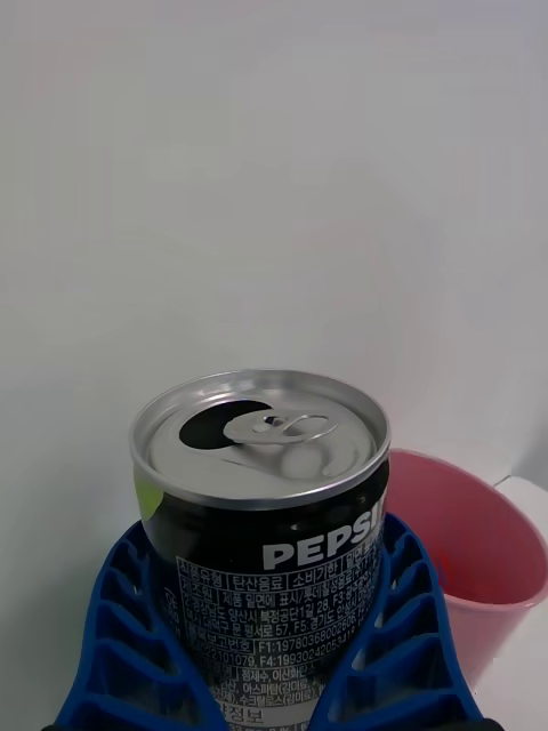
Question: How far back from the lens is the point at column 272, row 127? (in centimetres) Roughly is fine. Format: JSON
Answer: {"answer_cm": 21}

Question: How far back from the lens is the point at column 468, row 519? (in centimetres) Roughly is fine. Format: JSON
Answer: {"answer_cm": 40}

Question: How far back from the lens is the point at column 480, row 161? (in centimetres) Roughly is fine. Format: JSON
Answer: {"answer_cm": 32}

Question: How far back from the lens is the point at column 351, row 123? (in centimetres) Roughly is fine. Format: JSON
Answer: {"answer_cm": 23}

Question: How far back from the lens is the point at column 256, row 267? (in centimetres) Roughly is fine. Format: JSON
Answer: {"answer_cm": 24}

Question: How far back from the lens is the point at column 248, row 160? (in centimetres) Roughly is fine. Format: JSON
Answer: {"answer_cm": 21}

